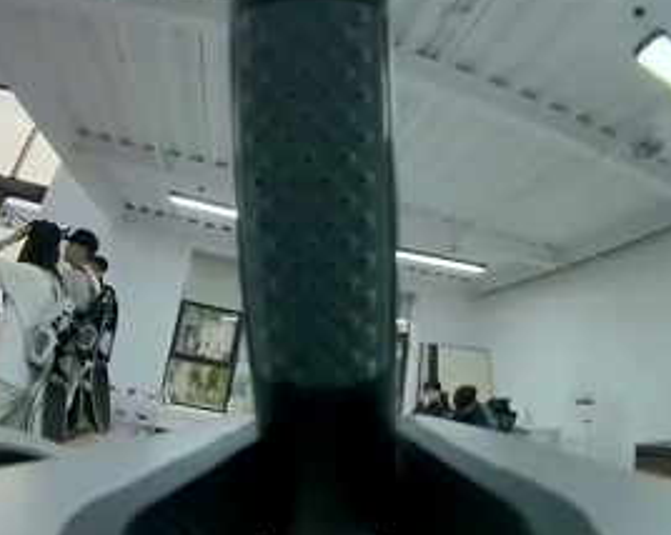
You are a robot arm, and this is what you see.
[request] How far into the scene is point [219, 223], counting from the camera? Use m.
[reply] 4.88
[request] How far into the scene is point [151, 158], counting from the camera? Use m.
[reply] 3.23
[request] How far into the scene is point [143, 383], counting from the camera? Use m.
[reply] 4.47
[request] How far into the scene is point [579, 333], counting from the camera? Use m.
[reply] 3.65
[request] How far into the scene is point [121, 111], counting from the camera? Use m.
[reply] 2.67
